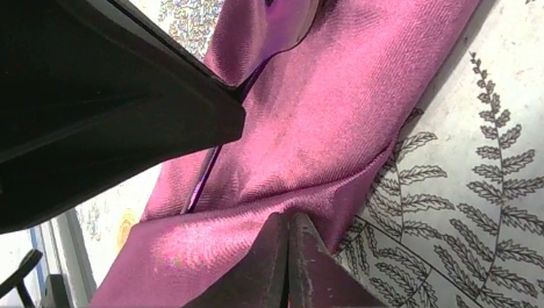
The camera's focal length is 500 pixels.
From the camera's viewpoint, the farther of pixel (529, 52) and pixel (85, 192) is pixel (85, 192).
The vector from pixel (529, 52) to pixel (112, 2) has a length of 3.8 in.
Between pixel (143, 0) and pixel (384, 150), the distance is 9.0 in.
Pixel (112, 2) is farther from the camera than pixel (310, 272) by 1.1 in.
